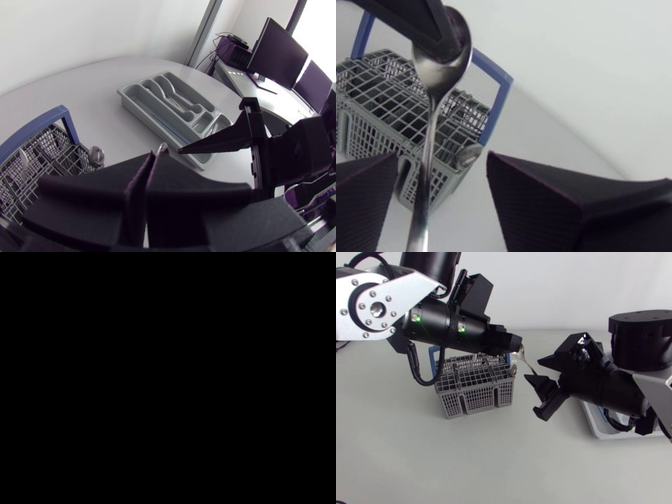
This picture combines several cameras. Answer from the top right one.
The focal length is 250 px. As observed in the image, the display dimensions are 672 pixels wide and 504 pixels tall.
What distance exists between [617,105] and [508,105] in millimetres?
301

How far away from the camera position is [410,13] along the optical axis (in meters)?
0.110

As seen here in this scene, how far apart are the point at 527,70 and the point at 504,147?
306 mm

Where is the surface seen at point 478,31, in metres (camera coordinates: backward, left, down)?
(-0.770, 0.074, -0.304)

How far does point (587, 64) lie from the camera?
64.6 cm

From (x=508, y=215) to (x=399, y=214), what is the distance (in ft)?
0.880

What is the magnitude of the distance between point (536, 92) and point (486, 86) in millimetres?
157

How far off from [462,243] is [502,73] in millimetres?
233

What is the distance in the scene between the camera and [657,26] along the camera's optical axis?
20.35 inches

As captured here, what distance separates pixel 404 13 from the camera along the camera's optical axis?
0.354ft

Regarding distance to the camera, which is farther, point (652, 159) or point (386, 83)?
point (652, 159)

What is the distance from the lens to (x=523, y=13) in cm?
68.0

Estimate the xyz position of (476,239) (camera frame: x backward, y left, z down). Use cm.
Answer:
(-33.6, 3.3, 16.4)

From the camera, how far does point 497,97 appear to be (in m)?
0.274

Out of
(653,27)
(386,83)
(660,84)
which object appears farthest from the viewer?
(660,84)

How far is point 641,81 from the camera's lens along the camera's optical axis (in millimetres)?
587

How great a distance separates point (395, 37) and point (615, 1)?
0.641 m

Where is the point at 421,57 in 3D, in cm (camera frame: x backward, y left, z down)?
(-14.3, 5.0, -4.1)

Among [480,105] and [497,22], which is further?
[497,22]

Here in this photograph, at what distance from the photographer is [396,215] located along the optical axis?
11.83 inches

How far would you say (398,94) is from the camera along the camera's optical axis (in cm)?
29.5

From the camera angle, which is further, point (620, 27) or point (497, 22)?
point (497, 22)

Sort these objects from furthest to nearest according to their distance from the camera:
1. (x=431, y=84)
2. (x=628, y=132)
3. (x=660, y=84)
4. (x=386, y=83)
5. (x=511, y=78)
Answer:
(x=628, y=132) > (x=660, y=84) > (x=386, y=83) > (x=511, y=78) > (x=431, y=84)
